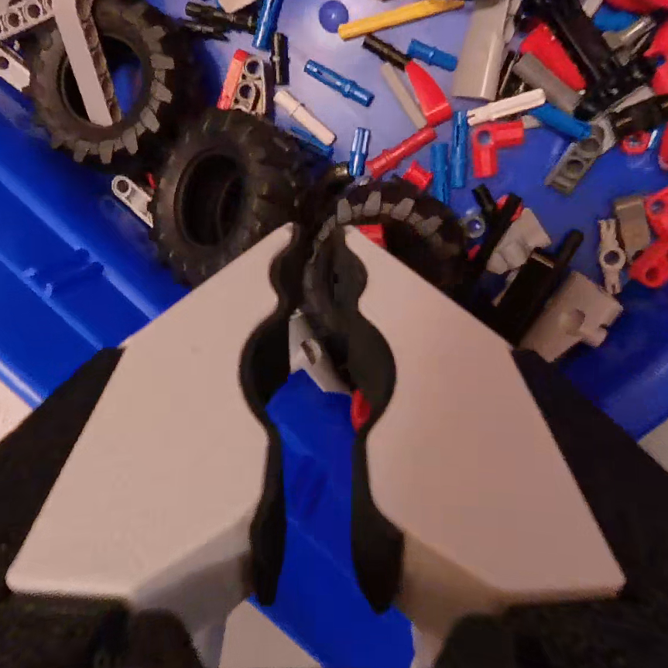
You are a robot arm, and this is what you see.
Looking through the camera, the black tyre at (392, 223) is about 18.1 centimetres away.
Looking through the camera, the spot at (240, 294) is about 10.9 centimetres away.
Looking through the camera, the spot at (617, 560) is about 6.9 centimetres away.
Looking through the camera, the spot at (234, 598) is about 7.4 centimetres away.
Looking through the camera, the spot at (519, 578) is about 6.7 centimetres away.
Looking through the camera, the spot at (242, 455) is about 7.9 centimetres away.
